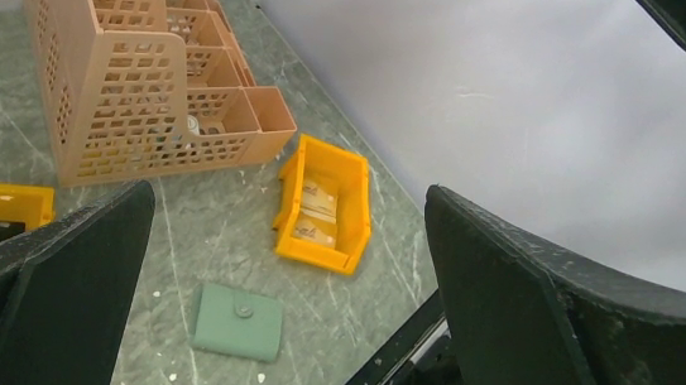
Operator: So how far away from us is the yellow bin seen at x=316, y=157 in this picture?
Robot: 77 cm
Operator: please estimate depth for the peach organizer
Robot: 47 cm
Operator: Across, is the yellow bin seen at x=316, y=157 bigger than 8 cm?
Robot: yep
